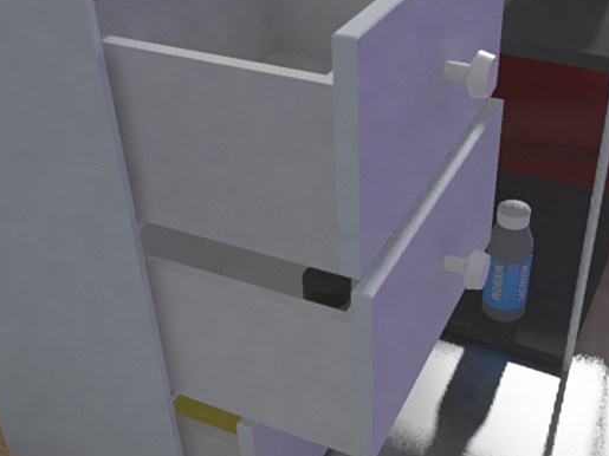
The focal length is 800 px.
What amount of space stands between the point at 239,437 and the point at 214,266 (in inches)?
5.80

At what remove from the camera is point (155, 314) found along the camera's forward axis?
515 millimetres

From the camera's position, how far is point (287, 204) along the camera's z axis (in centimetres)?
41.0

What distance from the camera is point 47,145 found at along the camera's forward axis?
1.502 feet

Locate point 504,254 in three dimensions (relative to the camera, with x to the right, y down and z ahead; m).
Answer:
(0.186, 0.025, 0.739)

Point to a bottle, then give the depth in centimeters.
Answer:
(509, 262), 74.2 centimeters

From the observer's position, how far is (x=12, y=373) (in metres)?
0.621

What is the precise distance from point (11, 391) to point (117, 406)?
0.111m

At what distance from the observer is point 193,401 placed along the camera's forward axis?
679 mm

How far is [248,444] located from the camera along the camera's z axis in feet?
1.777

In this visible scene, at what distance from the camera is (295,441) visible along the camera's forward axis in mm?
606

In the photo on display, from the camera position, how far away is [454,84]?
487mm

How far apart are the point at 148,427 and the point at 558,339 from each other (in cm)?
39.9

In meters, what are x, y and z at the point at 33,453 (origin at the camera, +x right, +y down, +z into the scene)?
(-0.217, 0.181, 0.677)
